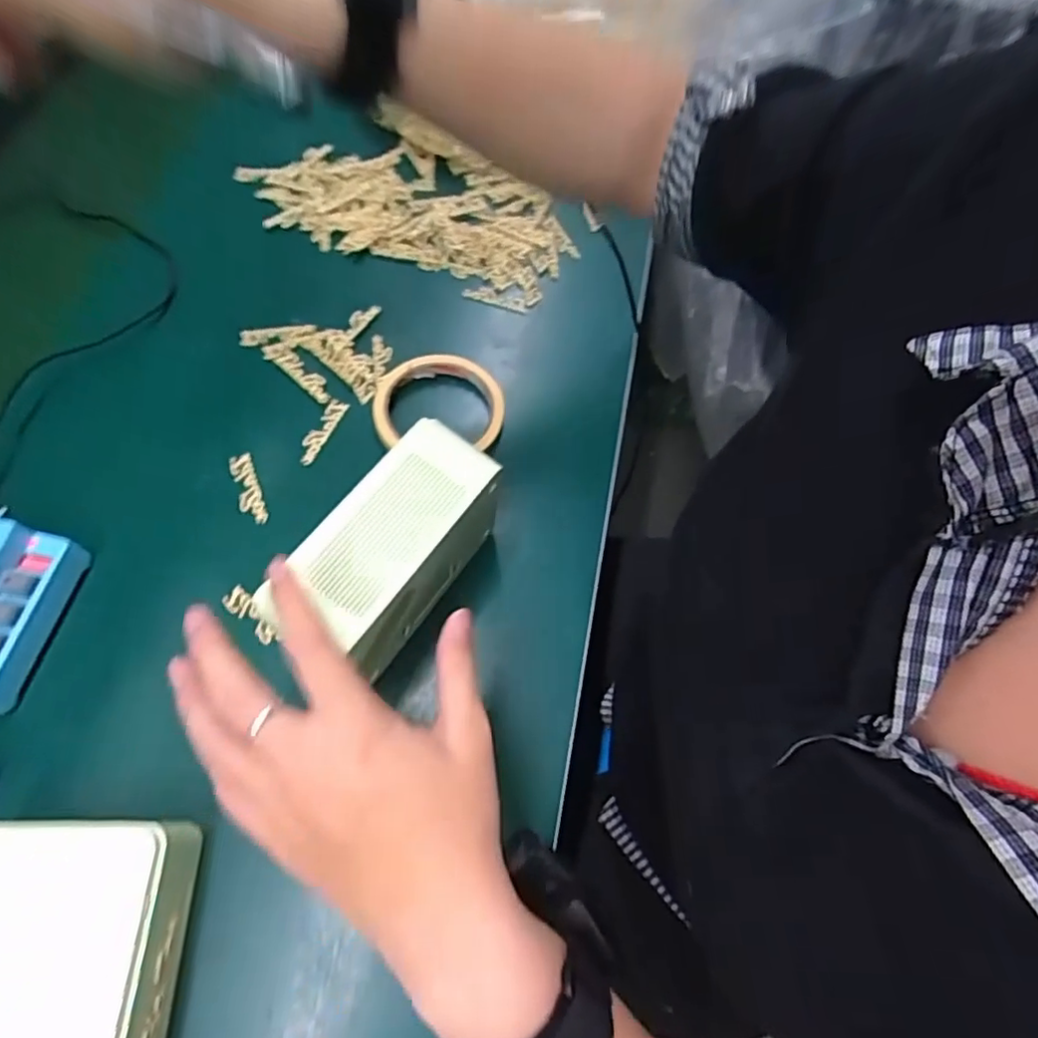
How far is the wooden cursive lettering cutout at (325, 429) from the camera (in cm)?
43.8
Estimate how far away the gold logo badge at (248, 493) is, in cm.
41.5
